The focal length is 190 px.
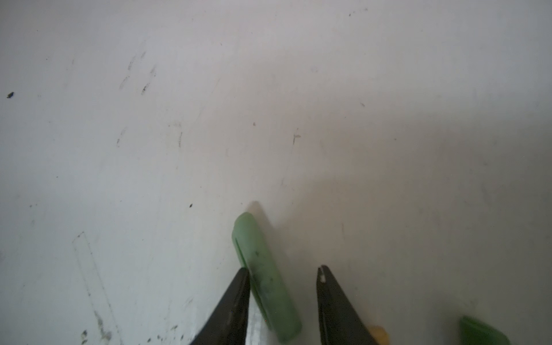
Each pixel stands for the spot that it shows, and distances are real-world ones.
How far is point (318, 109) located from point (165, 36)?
147mm

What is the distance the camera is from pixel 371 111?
0.11 metres

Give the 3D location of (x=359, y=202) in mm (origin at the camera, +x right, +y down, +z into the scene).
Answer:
(42, 16, 102)

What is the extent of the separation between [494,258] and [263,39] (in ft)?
0.56

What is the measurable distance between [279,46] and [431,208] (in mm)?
130

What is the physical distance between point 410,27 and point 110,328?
0.25 meters

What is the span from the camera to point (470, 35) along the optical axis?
10.8 cm

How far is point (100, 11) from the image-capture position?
192mm

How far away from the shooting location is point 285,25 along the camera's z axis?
0.14 m

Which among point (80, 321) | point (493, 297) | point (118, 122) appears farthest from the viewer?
point (118, 122)

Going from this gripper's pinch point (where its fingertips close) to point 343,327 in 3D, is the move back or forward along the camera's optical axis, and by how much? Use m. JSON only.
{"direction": "back", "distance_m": 0.033}

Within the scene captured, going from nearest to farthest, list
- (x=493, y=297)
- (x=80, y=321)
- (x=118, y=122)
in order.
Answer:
1. (x=493, y=297)
2. (x=80, y=321)
3. (x=118, y=122)

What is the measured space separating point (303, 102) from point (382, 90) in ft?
0.15

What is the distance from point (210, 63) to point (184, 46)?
3.2cm

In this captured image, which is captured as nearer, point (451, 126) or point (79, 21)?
point (451, 126)

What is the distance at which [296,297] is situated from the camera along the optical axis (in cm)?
10.0

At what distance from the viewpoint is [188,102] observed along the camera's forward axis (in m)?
0.14

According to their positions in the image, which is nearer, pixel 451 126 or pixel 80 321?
pixel 451 126

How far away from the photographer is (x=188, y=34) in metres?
0.16

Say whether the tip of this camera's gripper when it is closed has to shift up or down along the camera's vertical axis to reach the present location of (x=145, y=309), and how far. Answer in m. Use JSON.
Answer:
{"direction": "down", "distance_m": 0.028}

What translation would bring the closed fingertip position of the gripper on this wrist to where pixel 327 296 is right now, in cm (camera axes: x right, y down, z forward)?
(1.9, -0.2, -1.6)

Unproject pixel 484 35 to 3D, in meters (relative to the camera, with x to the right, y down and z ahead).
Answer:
(0.112, -0.068, 0.106)

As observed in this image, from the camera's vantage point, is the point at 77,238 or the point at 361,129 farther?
the point at 77,238

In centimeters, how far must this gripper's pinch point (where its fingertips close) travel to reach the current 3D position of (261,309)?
1.9

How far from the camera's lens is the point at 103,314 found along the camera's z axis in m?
0.12

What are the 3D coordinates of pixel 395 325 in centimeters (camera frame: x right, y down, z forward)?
(5.3, 6.7, 8.8)

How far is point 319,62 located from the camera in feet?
0.41
